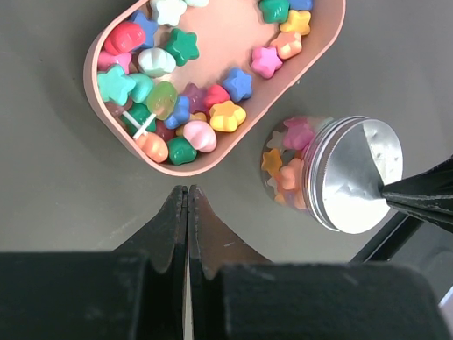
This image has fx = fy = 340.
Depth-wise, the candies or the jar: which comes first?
candies

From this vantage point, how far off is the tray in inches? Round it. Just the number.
9

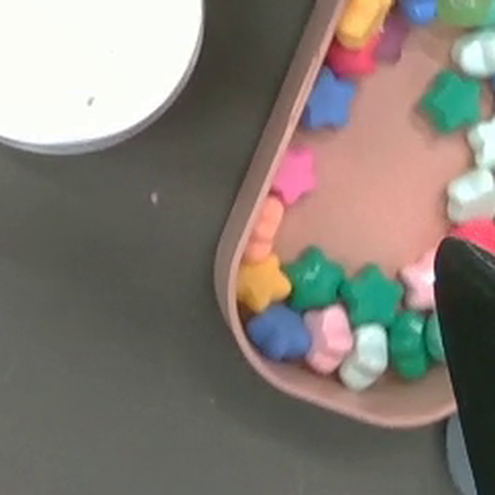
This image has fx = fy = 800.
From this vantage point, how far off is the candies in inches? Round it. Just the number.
12

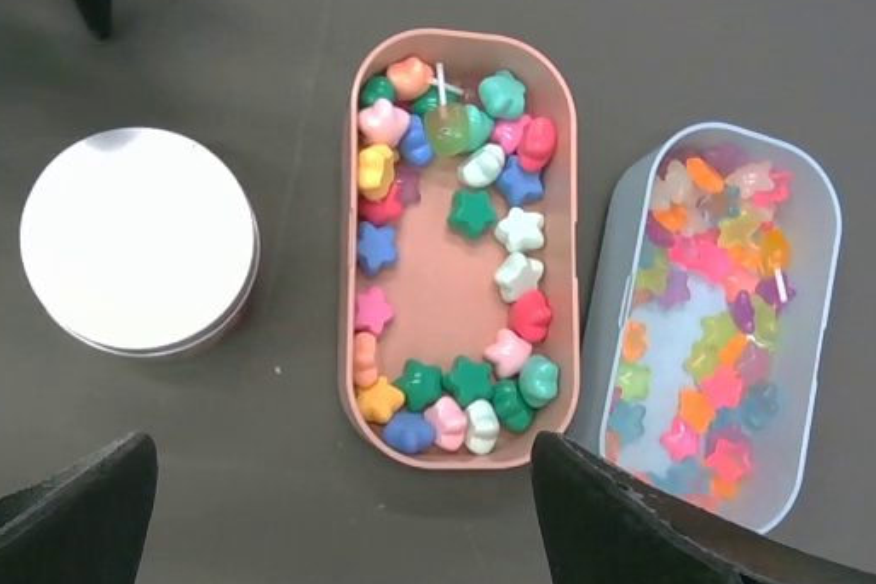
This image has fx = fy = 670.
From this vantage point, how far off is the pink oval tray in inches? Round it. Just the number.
12

